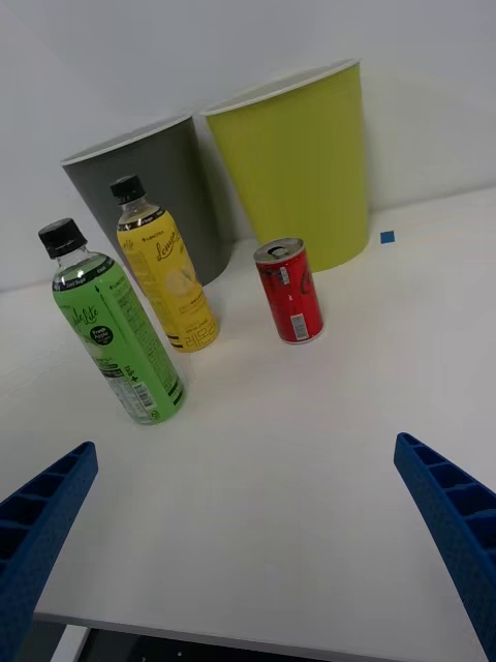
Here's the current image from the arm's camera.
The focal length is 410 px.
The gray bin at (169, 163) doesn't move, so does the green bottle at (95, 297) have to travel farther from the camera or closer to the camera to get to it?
farther
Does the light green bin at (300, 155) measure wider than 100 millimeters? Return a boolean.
true
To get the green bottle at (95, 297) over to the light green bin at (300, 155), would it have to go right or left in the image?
right
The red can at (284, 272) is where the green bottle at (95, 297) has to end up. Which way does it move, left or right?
right
